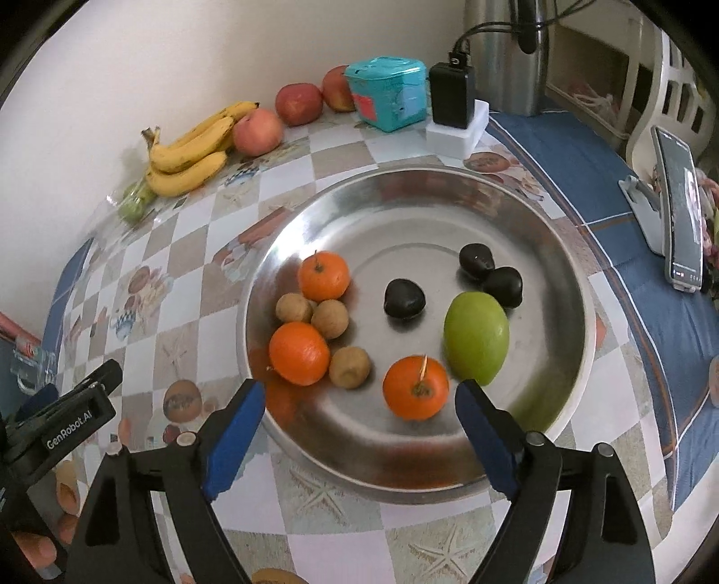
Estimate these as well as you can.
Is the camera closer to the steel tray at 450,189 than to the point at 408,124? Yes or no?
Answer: yes
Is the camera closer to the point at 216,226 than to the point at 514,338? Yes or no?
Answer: no
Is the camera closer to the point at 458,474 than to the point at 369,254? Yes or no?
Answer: yes
